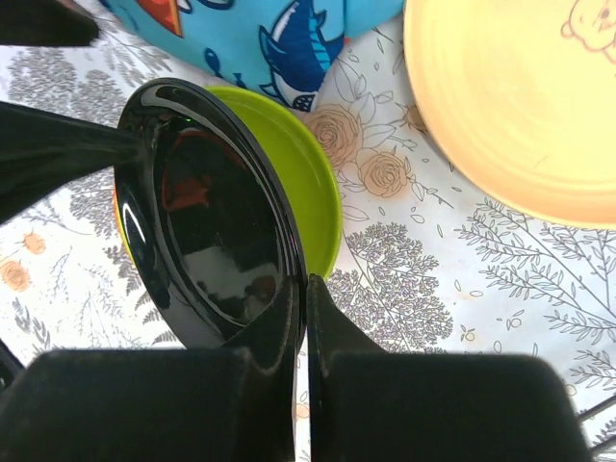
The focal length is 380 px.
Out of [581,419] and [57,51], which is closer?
[581,419]

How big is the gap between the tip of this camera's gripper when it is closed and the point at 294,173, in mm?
92

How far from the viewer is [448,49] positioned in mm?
198

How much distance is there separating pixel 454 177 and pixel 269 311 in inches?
6.35

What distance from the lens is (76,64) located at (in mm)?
254

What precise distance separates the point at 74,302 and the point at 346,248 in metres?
0.227

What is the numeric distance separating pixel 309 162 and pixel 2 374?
351mm

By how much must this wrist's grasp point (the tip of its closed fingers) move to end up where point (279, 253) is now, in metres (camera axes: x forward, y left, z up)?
(0.005, 0.010, 0.012)

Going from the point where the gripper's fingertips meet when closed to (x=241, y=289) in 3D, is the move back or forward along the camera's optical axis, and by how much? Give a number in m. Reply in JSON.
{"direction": "forward", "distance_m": 0.034}

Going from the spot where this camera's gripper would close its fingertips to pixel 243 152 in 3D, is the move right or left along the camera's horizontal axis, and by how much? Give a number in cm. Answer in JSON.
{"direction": "left", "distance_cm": 2.3}

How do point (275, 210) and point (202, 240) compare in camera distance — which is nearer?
point (275, 210)

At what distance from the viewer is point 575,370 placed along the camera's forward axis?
23.2cm

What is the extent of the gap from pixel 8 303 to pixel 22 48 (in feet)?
0.675

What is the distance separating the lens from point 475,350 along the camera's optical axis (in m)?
0.243

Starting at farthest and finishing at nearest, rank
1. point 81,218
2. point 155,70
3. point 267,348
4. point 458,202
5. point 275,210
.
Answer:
point 81,218 → point 155,70 → point 458,202 → point 275,210 → point 267,348

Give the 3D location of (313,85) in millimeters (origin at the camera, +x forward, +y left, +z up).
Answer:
(199, -3, 79)

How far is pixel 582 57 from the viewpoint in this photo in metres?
0.190

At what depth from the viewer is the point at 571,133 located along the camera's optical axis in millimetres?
198

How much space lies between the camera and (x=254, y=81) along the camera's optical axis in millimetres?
210

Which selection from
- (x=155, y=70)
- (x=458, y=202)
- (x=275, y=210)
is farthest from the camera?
(x=155, y=70)

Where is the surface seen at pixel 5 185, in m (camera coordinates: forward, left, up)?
(0.113, 0.092, 0.015)

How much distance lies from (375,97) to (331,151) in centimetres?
4.0

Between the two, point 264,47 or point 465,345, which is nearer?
point 264,47

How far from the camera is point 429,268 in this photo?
236 millimetres

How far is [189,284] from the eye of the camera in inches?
8.12

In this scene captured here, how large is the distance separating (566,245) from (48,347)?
0.398 m

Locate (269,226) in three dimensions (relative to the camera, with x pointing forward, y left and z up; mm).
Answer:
(158, 16, 4)
